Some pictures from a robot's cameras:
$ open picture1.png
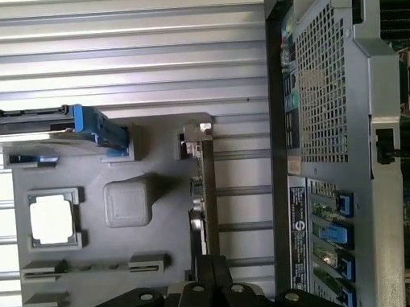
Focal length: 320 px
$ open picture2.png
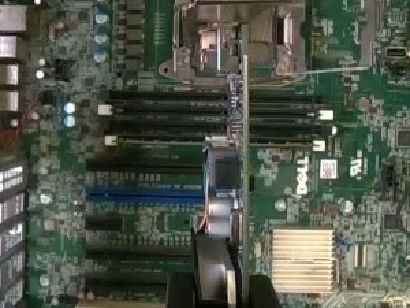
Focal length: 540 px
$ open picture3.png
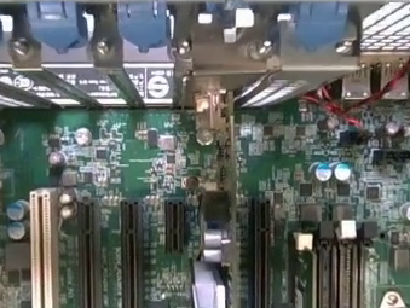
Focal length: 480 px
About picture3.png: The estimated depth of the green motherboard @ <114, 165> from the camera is 9.0 in.
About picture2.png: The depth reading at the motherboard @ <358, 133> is 14.7 in.
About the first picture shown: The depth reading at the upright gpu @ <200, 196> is 10.5 in.
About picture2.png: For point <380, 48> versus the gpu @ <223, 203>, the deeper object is point <380, 48>.
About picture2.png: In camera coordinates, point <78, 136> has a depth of 14.7 in.
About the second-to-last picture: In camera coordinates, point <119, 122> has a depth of 14.3 in.
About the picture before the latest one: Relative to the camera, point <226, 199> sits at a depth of 5.8 in.
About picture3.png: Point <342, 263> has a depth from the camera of 9.2 in.
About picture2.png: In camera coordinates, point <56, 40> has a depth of 14.5 in.
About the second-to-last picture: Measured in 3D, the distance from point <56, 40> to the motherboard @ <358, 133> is 8.6 in.
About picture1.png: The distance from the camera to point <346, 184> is 8.2 in.
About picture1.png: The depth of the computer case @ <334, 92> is 8.8 in.
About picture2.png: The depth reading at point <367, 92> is 14.7 in.
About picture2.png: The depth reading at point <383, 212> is 14.9 in.
